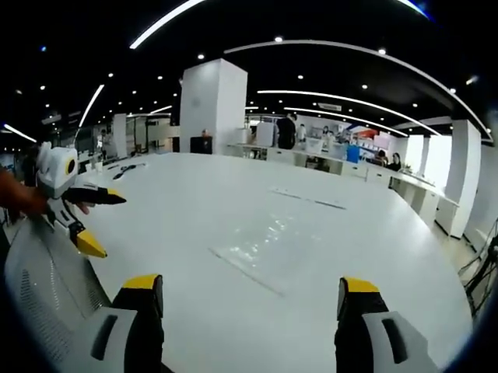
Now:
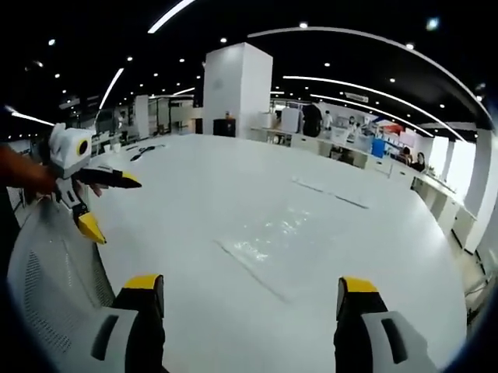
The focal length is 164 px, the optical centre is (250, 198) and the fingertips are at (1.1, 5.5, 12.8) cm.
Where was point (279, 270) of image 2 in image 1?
[270, 269]
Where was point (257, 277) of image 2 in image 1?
[250, 276]
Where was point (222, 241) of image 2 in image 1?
[213, 247]
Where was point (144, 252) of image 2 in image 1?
[136, 262]
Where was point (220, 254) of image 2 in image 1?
[212, 259]
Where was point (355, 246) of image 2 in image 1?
[340, 243]
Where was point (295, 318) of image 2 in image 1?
[292, 310]
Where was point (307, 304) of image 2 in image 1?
[302, 296]
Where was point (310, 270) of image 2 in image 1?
[300, 266]
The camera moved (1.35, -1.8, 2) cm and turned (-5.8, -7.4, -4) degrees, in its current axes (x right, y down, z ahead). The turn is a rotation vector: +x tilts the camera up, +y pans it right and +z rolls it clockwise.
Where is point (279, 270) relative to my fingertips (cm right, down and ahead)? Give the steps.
In image 1: (270, 269)
Lens distortion: small
Corrected for the turn = (270, 269) rotated by (5.8, 7.4, 4) degrees = (286, 253)
Shift in y = 253 - 270 = -17 px
Pixels from centre = 253 - 198 = 55 px
Depth = (focal length * move down - pixels from centre * move ahead) / shift = (164 * (-1.8) - 55 * 2) / (-17) = (-295.2 - 110) / (-17) = -405.2 / (-17) = 23.8 cm
Right of the camera: about 4.6 cm
Down from the camera: about 11.3 cm
From the fingertips = (right, down, depth) - fingertips = (4.6, 11.3, 23.8) - (1.1, 5.5, 12.8) = (3.5, 5.8, 11.0) cm
Would closing now pinch that exact spot? no
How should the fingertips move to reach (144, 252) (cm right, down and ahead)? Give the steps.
In image 1: (136, 262)
Lens distortion: too large to triangulate
Depth by eye: about 23.8 cm
Right of the camera: about -18.9 cm
Down from the camera: about 9.6 cm
From the fingertips = (right, down, depth) - fingertips = (-18.9, 9.6, 23.8) - (1.1, 5.5, 12.8) = (-20.0, 4.1, 11.0) cm
Would closing now pinch that exact spot? no
